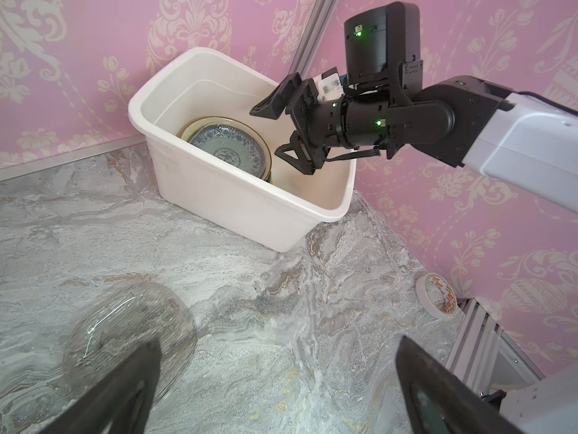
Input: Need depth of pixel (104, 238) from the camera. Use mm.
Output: 380 mm
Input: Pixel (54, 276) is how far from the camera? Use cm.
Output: 33.3 cm
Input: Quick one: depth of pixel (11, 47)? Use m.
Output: 0.291 m
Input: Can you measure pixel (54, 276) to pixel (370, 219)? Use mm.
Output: 626 mm
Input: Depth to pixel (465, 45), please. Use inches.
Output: 18.0 in
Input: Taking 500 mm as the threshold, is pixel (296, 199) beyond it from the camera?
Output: nope
